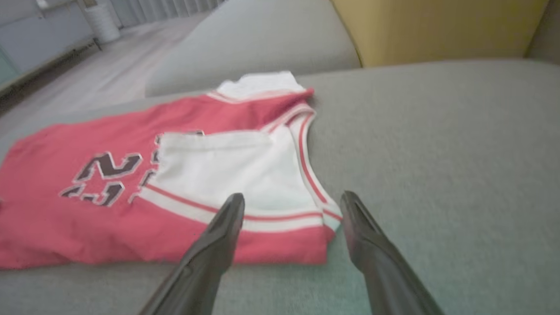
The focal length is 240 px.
[request] Can you tell how far pixel (446, 178) is from the camera?
[reply] 19.2 centimeters
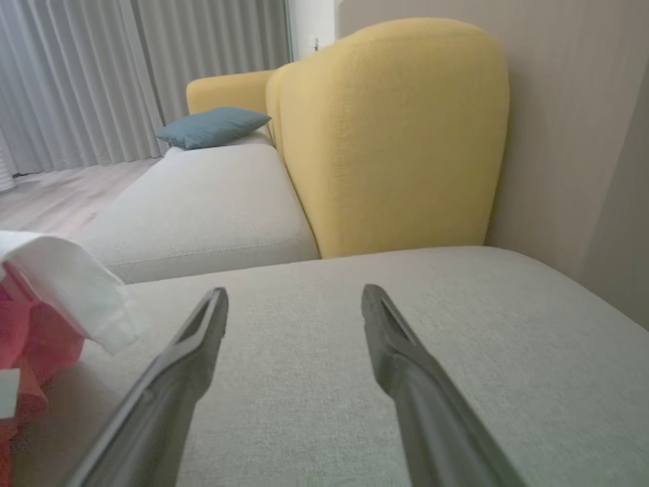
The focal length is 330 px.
[request] Can you tell how far pixel (303, 415) is from the camera?
[reply] 24.9 centimeters
